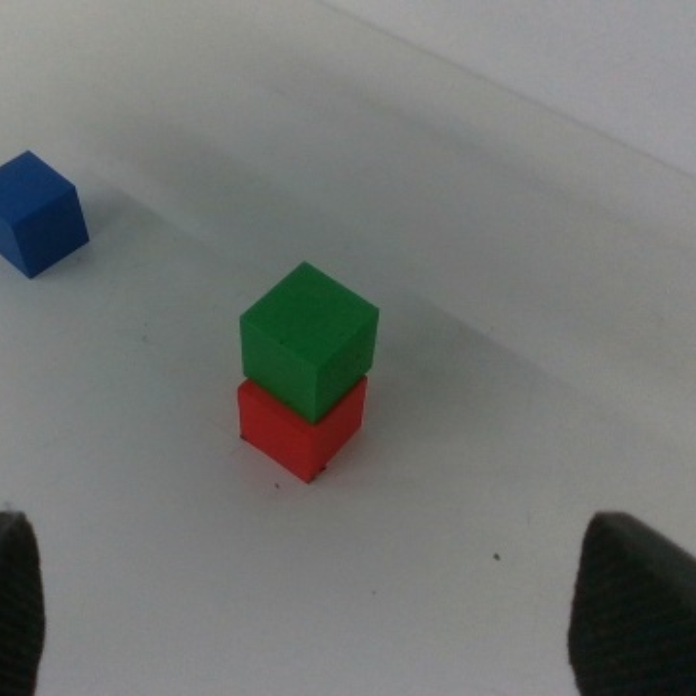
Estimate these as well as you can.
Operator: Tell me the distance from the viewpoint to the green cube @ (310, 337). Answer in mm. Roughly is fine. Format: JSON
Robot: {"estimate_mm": 405}
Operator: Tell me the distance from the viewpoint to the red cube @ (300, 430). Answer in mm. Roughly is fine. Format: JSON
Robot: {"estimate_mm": 441}
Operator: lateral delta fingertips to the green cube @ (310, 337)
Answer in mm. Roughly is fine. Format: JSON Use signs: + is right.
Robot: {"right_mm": 17}
